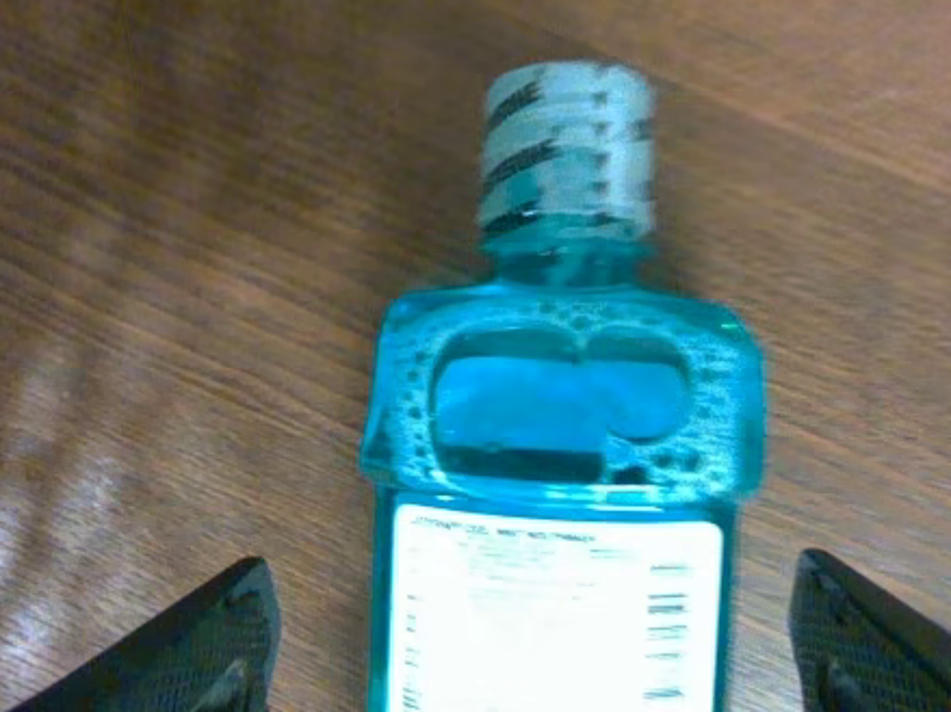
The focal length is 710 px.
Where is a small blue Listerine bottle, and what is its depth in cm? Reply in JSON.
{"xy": [564, 451], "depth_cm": 11.4}
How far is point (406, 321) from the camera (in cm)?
12.1
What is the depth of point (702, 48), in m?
0.155
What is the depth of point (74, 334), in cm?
16.3
